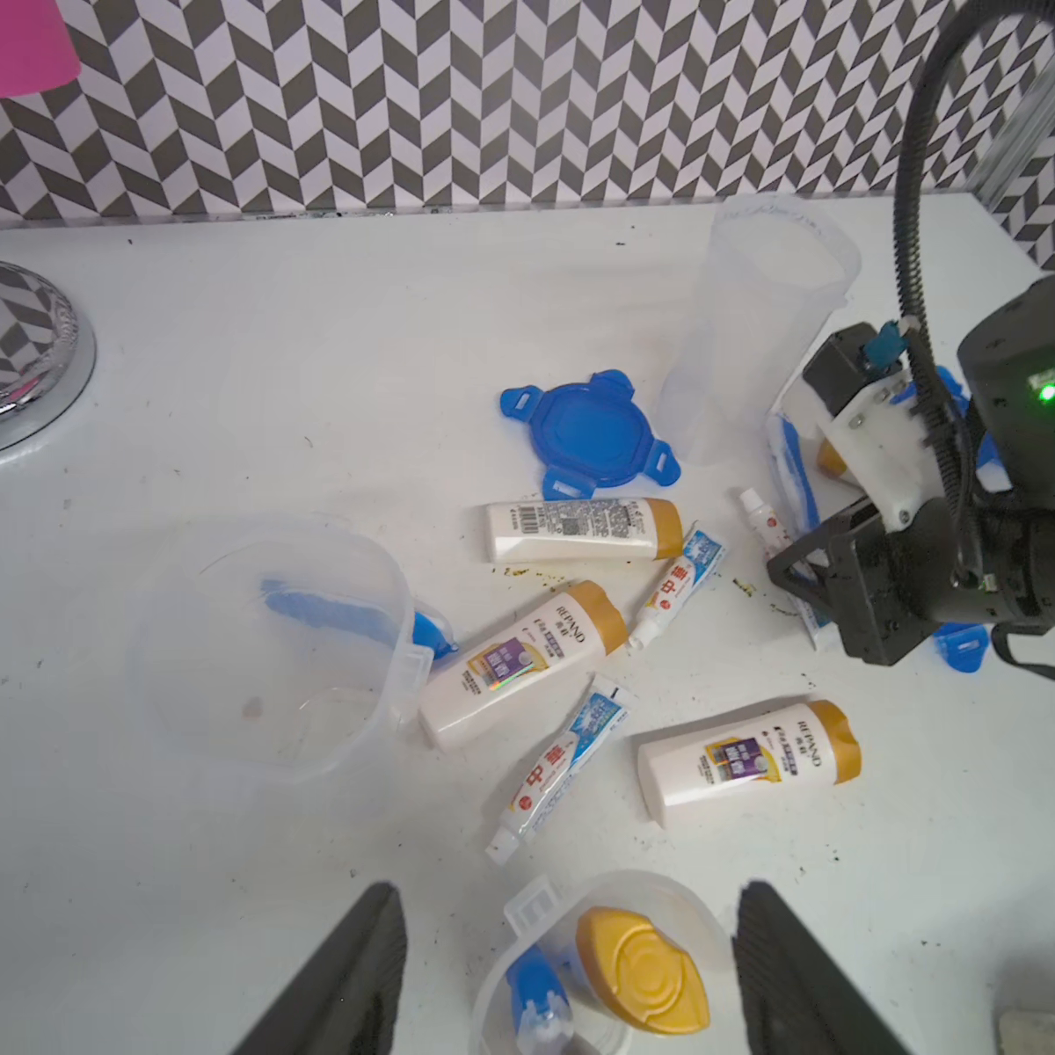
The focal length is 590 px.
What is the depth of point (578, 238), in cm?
52.9
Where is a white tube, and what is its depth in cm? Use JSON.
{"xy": [599, 716], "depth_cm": 31.3}
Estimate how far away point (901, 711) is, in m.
0.35
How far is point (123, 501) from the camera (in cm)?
34.5
